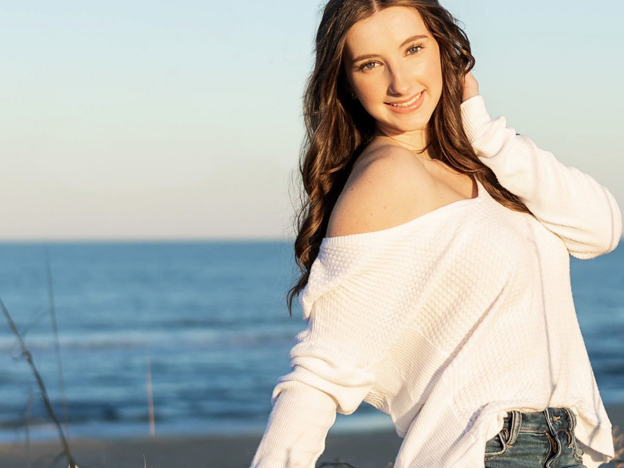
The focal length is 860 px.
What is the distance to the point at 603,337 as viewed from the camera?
765 inches

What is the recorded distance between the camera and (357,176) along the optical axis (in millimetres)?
2546

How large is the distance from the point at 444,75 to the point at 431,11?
0.21 m

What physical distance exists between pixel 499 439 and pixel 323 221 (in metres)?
0.96

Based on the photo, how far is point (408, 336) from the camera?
8.03 feet

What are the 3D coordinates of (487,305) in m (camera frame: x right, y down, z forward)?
(0.49, 0.20, 2.38)

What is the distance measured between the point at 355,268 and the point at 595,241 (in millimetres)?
885

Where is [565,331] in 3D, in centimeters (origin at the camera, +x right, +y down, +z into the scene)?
(75, 29, 248)

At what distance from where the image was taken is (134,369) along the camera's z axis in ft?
50.7

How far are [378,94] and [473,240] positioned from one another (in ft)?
1.98

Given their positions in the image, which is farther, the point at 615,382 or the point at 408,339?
the point at 615,382

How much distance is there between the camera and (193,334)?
21956 mm

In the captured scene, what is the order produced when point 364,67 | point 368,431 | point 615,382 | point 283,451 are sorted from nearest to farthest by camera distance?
point 283,451 → point 364,67 → point 368,431 → point 615,382

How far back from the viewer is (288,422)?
2.34m

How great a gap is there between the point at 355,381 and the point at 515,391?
44cm

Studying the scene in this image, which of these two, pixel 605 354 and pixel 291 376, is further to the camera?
pixel 605 354

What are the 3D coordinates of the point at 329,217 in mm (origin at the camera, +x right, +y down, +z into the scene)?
(60, -54, 2826)

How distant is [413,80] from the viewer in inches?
107

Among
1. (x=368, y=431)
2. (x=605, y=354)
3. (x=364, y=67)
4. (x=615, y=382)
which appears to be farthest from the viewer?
(x=605, y=354)

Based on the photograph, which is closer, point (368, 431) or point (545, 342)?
point (545, 342)

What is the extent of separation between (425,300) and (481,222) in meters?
0.29

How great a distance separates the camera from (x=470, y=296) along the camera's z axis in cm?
240

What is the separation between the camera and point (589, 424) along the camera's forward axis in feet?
7.98
